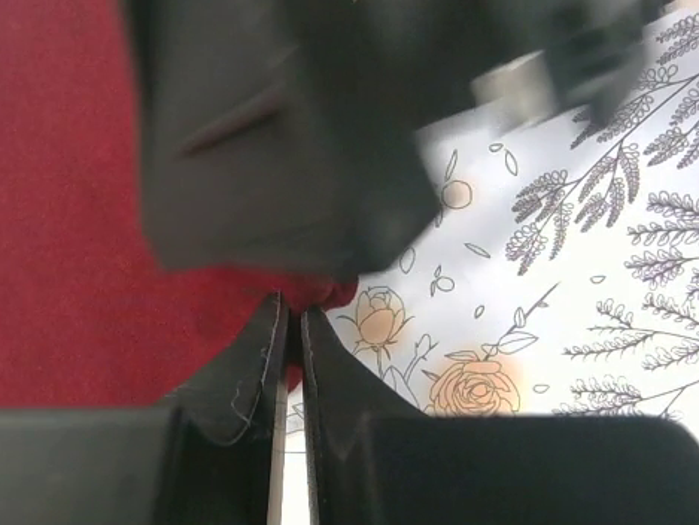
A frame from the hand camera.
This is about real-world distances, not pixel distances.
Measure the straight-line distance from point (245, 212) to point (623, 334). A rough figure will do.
Approximately 13 cm.
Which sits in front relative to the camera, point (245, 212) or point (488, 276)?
Closer: point (245, 212)
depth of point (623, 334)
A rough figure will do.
It's 18 cm away.
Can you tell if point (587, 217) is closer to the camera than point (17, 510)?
no
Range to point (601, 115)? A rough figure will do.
About 18 cm.
